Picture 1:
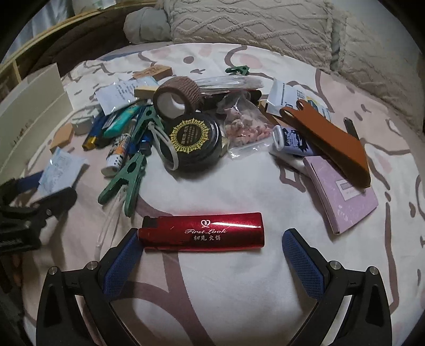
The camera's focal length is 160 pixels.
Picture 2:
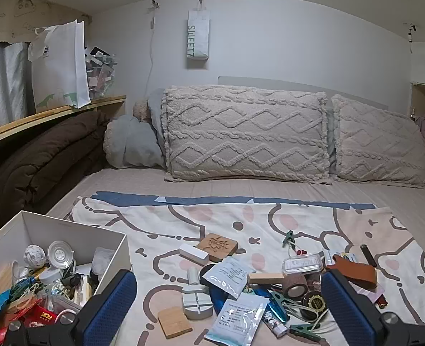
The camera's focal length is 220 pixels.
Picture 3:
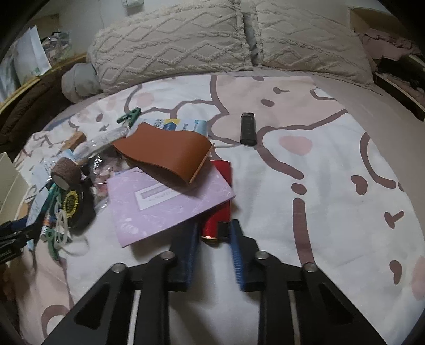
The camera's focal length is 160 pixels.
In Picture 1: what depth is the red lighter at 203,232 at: 0.091m
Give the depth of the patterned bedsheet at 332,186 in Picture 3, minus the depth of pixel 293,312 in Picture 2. -0.158m
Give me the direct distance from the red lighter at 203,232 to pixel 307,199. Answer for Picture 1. 0.083m
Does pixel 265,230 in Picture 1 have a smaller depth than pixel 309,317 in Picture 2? Yes
